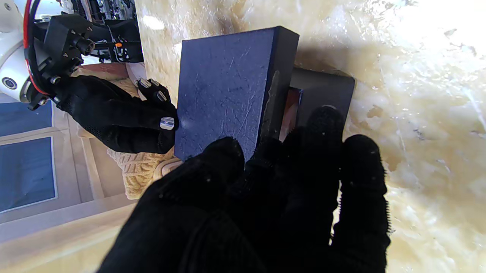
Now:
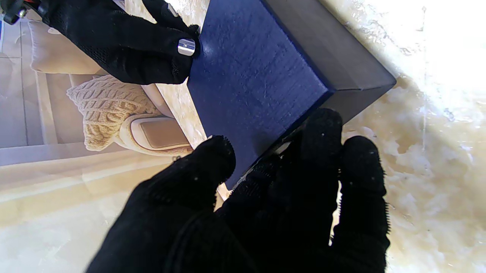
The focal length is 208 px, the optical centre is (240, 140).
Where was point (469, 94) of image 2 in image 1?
[430, 117]
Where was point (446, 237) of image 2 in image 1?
[451, 242]
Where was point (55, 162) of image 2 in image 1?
[104, 214]
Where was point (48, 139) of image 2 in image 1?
[96, 195]
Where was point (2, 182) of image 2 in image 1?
[65, 237]
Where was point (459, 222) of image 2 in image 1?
[457, 228]
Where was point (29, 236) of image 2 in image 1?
out of view
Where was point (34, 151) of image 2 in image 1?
[87, 207]
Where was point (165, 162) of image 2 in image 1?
hidden
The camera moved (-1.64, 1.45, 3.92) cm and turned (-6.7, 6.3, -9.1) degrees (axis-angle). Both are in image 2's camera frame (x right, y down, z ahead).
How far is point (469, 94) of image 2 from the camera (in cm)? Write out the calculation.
Same point in image 1: (430, 117)
Lens distortion: too large to triangulate
Estimated depth ≈ 12.6 cm
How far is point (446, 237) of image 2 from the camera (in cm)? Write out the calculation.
Same point in image 1: (451, 242)
Lens distortion: small
Without the rotation = (451, 242) rotated by (6.7, -6.3, 9.1) degrees = (386, 231)
Shift in x = 386 - 446 = -60 px
Pixels from centre = 386 - 240 = 146 px
Depth = (focal length × move right - pixels from centre × move ahead) / shift = (208 × (-1.64) - 146 × 3.92) / (-60) = (-341.12 - 572.32) / (-60) = -913.44 / (-60) = 15.2 cm
